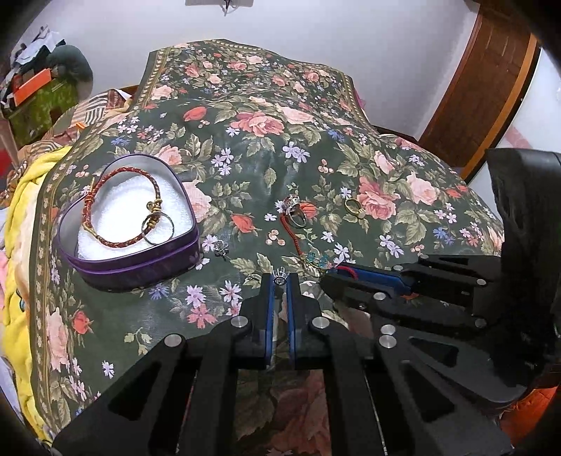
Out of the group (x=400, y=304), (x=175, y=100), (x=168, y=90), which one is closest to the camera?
(x=400, y=304)

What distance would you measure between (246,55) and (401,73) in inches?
61.17

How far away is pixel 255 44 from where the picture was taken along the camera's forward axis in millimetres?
1022

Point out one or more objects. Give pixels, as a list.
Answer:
- brown wooden door (491, 81)
- yellow blanket (21, 196)
- white wall (315, 27)

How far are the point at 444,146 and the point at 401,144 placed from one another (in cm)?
192.0

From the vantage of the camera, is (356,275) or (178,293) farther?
(356,275)

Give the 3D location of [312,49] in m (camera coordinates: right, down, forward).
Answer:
(0.217, -1.217, 1.112)

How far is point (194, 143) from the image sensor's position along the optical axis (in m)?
0.20

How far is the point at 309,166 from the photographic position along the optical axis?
0.696 ft

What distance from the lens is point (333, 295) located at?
5.46 inches

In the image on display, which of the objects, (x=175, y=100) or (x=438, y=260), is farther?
(x=175, y=100)

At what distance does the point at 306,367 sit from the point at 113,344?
111 mm

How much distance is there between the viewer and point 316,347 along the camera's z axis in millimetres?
69

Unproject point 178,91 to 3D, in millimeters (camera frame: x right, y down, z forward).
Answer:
(-242, -317, 391)

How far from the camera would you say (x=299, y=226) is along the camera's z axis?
17.9 centimetres

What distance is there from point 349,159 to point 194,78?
0.49 metres

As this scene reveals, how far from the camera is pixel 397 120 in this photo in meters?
1.76

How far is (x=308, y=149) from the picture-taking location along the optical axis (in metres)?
0.22
